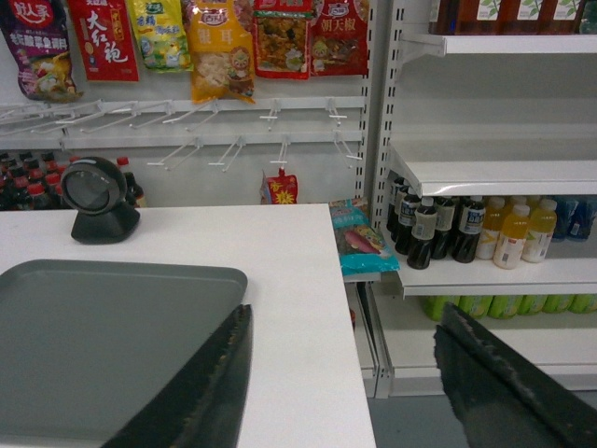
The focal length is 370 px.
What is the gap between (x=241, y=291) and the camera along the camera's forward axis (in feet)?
1.635

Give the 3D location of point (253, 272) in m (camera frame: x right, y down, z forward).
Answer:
(-0.076, 0.059, 0.539)

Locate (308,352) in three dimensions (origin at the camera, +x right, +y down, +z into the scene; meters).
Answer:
(0.002, 0.135, 0.417)

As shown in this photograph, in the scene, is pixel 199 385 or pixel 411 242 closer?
pixel 199 385

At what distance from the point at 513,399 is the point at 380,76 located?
3.617 feet

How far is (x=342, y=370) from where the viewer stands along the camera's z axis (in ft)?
1.297

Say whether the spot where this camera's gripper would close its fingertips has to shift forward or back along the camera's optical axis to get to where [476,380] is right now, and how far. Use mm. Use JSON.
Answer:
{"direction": "back", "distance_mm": 21}

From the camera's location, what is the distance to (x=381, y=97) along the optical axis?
3.541ft

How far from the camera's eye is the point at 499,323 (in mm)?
1205

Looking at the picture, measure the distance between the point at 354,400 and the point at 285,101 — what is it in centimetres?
87.3

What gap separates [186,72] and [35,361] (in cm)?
83.0

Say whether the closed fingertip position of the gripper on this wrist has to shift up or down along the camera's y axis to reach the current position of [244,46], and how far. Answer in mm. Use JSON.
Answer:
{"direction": "up", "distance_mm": 488}

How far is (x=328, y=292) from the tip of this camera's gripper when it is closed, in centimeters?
40.5

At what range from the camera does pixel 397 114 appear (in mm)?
1095

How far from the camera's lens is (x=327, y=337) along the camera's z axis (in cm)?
43.5

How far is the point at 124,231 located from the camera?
61.0cm

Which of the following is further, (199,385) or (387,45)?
(387,45)

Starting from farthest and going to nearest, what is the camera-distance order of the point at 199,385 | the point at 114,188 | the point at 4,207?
the point at 4,207
the point at 114,188
the point at 199,385

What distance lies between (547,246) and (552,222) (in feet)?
0.250

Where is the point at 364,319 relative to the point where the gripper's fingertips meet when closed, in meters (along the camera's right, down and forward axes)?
(0.179, 0.265, 1.111)

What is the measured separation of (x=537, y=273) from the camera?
3.346 feet

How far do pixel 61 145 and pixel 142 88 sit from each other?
1.001 feet

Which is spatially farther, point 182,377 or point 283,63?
point 283,63

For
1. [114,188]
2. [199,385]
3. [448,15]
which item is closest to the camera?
[199,385]

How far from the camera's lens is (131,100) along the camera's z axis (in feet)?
3.396

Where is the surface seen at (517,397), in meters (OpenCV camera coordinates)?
(0.039, 0.031, 0.069)

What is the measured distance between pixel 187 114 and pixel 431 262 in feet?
2.661
